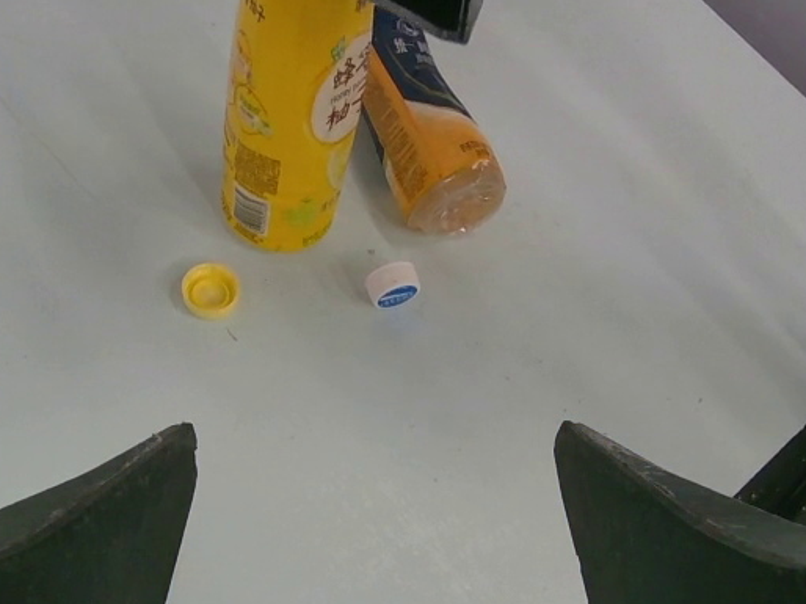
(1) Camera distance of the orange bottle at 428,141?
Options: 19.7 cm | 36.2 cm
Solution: 36.2 cm
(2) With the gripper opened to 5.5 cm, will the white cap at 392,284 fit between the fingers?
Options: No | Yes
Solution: Yes
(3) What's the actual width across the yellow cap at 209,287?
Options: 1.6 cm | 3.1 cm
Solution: 3.1 cm
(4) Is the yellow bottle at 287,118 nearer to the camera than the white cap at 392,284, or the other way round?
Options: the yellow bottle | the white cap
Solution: the yellow bottle
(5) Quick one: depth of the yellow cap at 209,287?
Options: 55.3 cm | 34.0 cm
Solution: 34.0 cm
